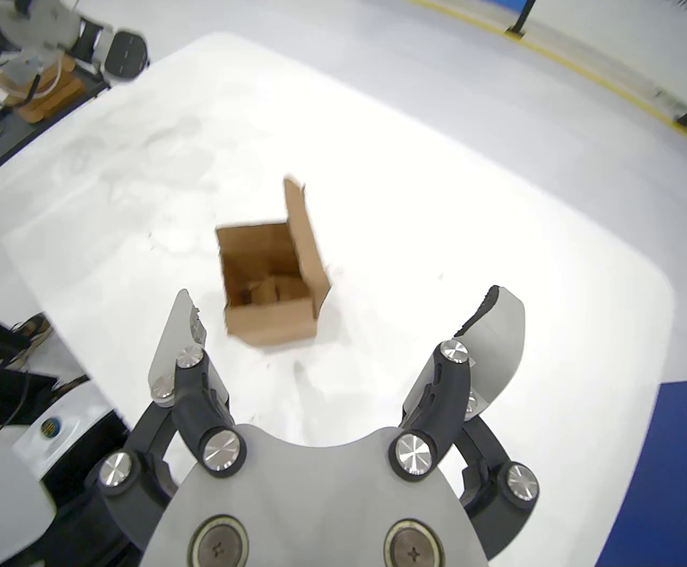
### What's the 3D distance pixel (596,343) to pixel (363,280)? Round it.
Roughly 12 inches

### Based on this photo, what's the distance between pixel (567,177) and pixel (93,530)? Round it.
Roughly 84 inches

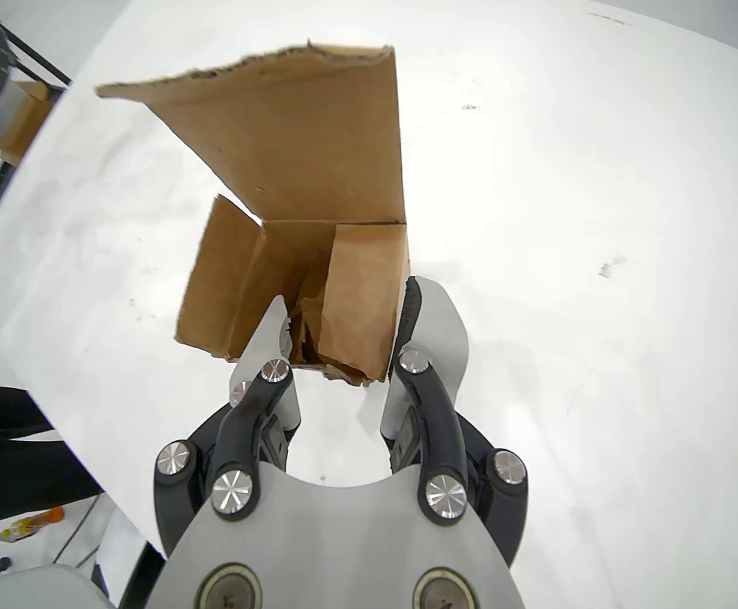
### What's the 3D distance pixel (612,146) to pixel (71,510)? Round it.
Roughly 69 inches

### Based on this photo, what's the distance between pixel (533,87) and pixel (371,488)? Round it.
Roughly 12 inches

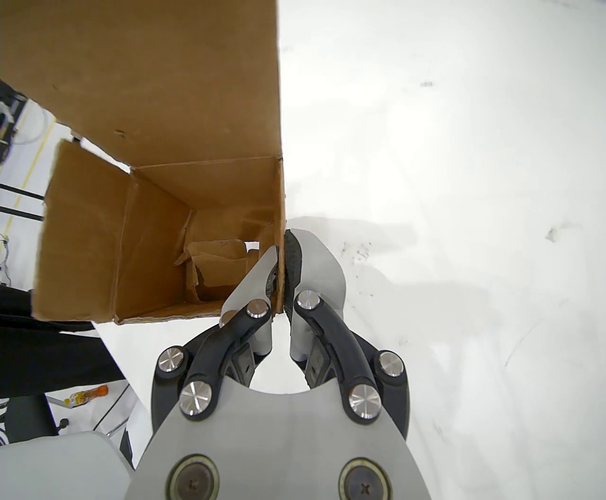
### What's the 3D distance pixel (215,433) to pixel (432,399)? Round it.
Roughly 7 inches

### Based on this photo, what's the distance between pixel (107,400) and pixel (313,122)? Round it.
Roughly 65 inches

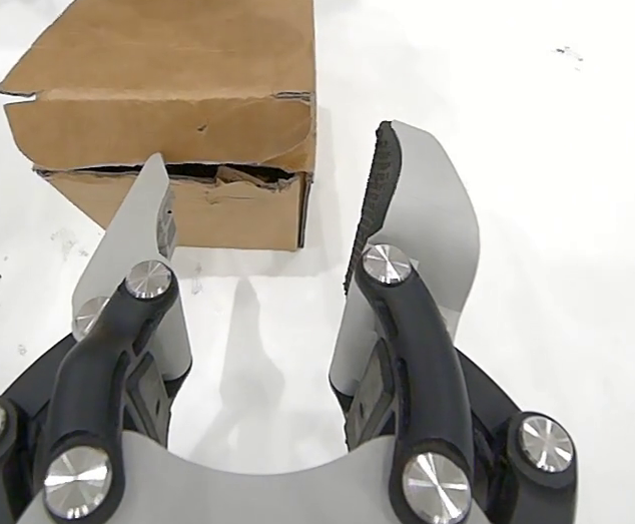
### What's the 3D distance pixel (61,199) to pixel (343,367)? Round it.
Roughly 7 inches

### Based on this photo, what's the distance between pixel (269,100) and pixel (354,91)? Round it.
Roughly 5 inches

